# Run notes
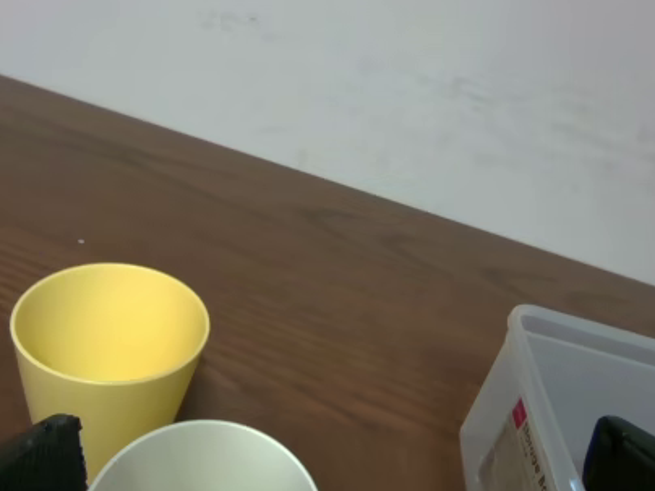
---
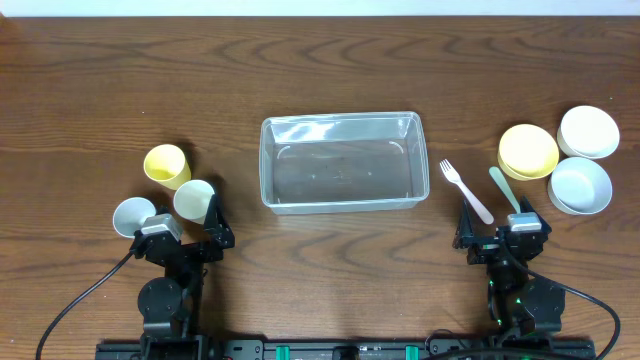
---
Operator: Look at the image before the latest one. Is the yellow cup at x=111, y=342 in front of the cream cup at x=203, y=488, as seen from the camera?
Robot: no
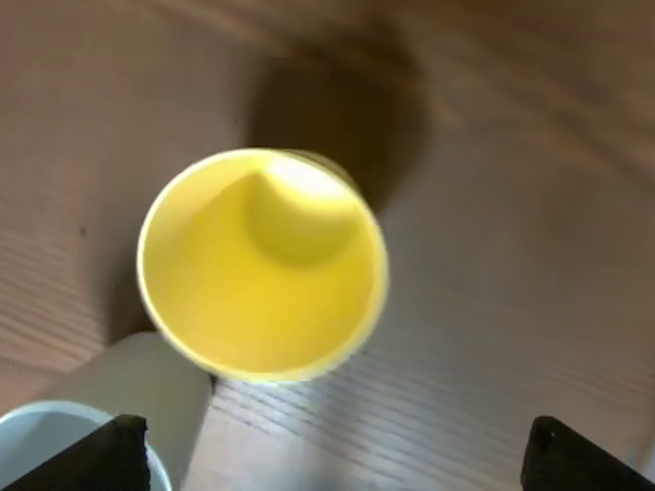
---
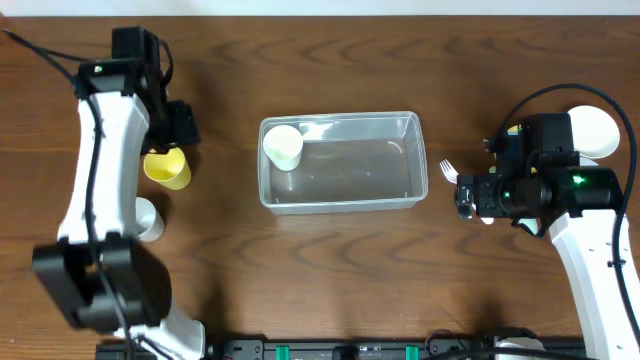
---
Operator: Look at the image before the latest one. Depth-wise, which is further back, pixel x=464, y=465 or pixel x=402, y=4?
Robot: pixel x=464, y=465
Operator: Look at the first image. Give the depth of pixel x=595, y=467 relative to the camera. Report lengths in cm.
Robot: approx. 9.0 centimeters
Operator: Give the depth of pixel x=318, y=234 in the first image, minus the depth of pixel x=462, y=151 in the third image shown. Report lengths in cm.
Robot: 28.7 centimeters
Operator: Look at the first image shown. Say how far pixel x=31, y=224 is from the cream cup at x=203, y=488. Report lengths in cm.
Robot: approx. 28.5 centimeters
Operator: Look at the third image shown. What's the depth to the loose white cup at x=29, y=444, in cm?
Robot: approx. 21.9 centimeters
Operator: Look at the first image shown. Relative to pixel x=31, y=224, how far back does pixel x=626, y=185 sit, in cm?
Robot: approx. 17.0 centimeters
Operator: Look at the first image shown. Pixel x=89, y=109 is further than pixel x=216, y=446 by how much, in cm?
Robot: approx. 41.2 centimeters
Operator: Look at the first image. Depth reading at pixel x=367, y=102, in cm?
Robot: approx. 56.9 centimeters
